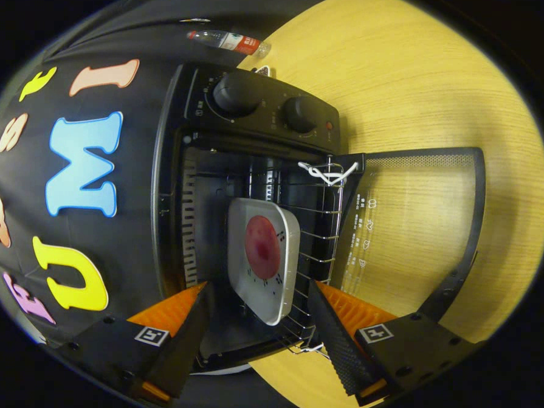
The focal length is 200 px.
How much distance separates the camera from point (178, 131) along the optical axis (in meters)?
0.113

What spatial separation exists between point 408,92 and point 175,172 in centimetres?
22.9

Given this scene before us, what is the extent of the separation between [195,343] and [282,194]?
220mm

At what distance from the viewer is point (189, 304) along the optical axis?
10.2cm

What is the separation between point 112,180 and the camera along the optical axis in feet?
1.493

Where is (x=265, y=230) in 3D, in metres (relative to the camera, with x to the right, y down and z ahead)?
(-0.006, 0.029, 0.194)

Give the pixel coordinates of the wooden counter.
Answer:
[417, 73]

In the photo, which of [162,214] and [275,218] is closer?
[162,214]

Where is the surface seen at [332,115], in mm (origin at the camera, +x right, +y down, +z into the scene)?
(65, -108, 185)

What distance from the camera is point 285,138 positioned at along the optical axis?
158mm

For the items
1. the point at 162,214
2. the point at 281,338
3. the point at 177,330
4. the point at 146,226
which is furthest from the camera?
the point at 146,226

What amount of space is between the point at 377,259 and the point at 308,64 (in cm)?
33.3

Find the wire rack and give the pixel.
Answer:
(322,236)

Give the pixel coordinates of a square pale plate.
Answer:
(240,280)

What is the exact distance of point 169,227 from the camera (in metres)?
0.120

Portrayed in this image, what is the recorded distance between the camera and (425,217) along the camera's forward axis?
0.137 metres

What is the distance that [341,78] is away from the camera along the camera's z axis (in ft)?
0.655

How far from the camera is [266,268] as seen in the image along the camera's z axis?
19.1 centimetres

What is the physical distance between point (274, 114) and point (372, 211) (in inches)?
5.46

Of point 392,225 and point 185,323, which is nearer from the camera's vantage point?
point 185,323
